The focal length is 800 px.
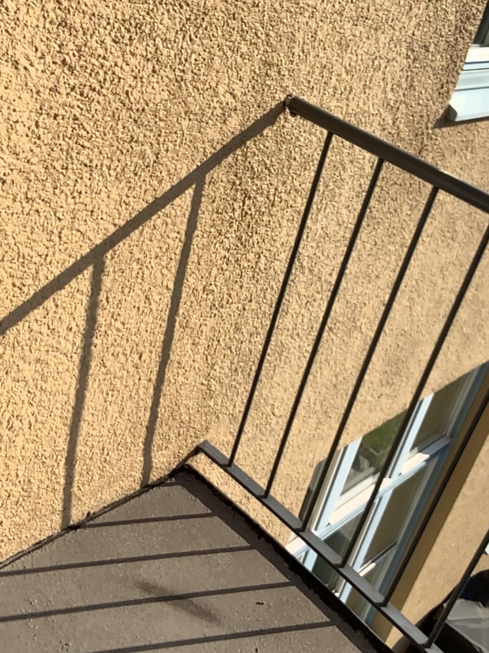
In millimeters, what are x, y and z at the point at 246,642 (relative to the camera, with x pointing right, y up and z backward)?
(5, -684, -1762)

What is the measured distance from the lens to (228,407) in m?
2.17

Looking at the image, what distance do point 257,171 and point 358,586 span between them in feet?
3.29

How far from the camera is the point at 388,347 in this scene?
2900 mm

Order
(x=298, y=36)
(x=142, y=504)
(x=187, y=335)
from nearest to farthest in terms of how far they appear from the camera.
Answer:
1. (x=298, y=36)
2. (x=187, y=335)
3. (x=142, y=504)

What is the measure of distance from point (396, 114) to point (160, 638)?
4.46ft

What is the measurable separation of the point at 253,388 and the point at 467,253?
0.94 m

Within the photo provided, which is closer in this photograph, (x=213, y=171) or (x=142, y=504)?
(x=213, y=171)

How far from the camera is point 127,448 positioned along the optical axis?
76.2 inches

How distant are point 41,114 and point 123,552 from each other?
1.07 meters

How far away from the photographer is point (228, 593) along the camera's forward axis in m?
1.85

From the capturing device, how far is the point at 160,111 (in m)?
1.42

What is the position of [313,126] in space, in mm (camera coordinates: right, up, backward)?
(157, 453, -1797)

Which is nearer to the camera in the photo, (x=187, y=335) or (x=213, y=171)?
(x=213, y=171)

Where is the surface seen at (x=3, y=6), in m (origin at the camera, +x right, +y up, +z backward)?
(-0.34, 0.45, -1.11)

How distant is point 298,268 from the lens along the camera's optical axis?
2.06 m

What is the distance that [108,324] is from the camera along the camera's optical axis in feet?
5.38

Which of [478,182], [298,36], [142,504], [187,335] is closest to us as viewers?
[298,36]

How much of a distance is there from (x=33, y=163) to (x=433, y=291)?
172cm

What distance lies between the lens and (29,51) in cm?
117

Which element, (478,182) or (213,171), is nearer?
(213,171)

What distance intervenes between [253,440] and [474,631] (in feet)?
2.72

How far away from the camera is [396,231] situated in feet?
7.63
